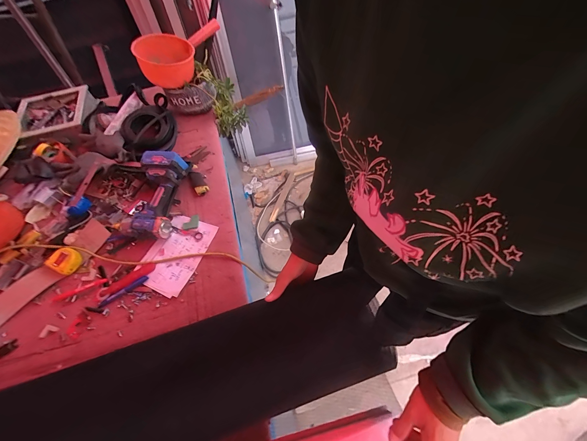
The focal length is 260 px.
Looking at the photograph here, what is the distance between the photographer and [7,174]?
865 mm

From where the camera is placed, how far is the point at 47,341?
616 mm

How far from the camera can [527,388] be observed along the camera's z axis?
0.925 ft

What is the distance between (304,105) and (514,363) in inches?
16.60

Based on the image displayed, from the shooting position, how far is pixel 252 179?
171.3cm

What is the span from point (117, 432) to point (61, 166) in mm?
813

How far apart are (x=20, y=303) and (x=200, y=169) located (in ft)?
1.88

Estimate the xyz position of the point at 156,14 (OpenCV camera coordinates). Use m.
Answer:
(-0.683, -1.023, 1.300)

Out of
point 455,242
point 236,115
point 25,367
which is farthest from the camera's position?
point 236,115

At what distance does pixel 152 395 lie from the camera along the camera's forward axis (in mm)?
445

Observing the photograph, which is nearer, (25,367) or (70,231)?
(25,367)

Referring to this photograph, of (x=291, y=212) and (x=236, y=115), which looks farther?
(x=291, y=212)

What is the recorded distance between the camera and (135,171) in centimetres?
84.7

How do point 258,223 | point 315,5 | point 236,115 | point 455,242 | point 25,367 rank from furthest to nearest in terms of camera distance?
point 258,223, point 236,115, point 25,367, point 315,5, point 455,242

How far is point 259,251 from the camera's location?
1.47 meters

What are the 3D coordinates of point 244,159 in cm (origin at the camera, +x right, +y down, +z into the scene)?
(-33.7, -42.1, 179.6)

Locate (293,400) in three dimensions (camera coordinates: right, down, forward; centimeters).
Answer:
(0.0, 31.3, 45.5)

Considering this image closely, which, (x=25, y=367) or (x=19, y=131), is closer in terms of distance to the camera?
(x=25, y=367)

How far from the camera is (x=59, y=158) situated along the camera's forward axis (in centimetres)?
85.5

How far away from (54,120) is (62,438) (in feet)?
3.50

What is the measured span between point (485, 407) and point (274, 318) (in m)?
0.35

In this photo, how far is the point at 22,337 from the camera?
627 millimetres

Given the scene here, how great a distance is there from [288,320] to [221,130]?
76.1cm
